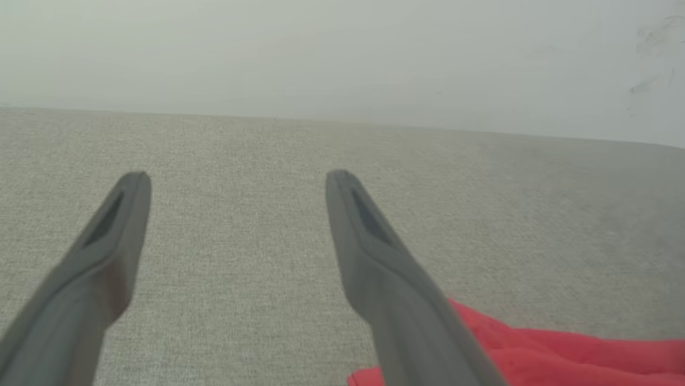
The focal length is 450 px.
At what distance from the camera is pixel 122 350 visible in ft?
0.72

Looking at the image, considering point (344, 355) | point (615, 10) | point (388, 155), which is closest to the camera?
point (344, 355)

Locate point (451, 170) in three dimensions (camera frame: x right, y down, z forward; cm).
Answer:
(10.1, -2.3, 44.9)

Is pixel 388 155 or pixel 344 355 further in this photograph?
pixel 388 155

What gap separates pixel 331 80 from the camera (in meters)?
0.70

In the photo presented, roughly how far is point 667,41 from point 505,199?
24.65 inches

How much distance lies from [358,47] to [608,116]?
496 mm

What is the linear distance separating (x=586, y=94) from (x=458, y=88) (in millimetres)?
239

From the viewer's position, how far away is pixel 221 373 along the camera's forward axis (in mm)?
225

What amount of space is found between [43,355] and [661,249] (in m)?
0.45

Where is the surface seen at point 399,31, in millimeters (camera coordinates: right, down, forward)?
(87, -247, 690)

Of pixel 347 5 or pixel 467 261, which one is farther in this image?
pixel 347 5

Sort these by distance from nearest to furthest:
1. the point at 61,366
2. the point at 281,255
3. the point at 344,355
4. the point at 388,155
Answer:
the point at 61,366, the point at 344,355, the point at 281,255, the point at 388,155

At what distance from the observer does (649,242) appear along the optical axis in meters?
0.41

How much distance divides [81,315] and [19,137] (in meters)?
0.39

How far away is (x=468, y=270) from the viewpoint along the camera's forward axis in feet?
1.07

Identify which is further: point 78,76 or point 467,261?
point 78,76

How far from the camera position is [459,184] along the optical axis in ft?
1.41

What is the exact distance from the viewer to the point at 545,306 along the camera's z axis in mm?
317

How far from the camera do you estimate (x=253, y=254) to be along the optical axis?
293 millimetres

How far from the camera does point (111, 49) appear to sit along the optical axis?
591 mm

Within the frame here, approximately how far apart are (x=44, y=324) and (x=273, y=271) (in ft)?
0.74

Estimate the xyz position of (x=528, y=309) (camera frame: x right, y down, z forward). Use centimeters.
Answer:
(11.4, 7.1, 31.1)
